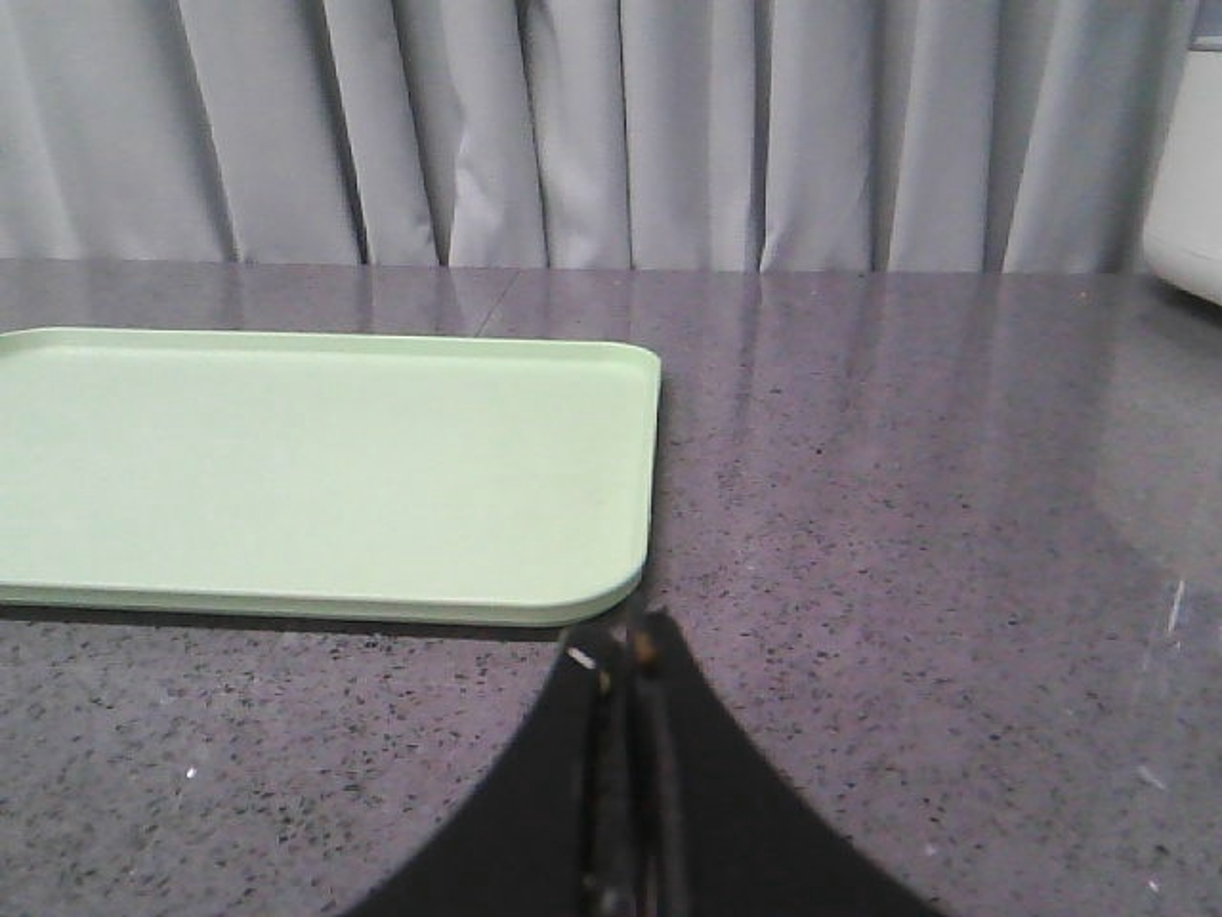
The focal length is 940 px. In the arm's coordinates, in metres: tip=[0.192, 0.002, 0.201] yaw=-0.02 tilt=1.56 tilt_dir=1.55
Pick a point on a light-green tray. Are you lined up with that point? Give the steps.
Light-green tray: pixel (306, 467)
Going straight down, the gripper lands: below the image
Gap right in the image ≈ -0.134 m
Gap up in the image ≈ 0.266 m
Image right, in the arm's axes = (cos(yaw), sin(yaw)) = (cos(-0.02), sin(-0.02)) = (1.000, -0.020)
Image up, in the arm's axes = (-sin(yaw), cos(yaw)) = (0.020, 1.000)
Move = gap right × image right + gap up × image up = -0.134 × (1.000, -0.020) + 0.266 × (0.020, 1.000) = (-0.129, 0.269) m
Goal = tip + move = (0.192, 0.002) + (-0.129, 0.269) = (0.063, 0.271) m
Length of the move = √((-0.129)² + 0.269²) = 0.298 m
Lined up (within 0.02 m)? 0.298 ≥ 0.02, so no
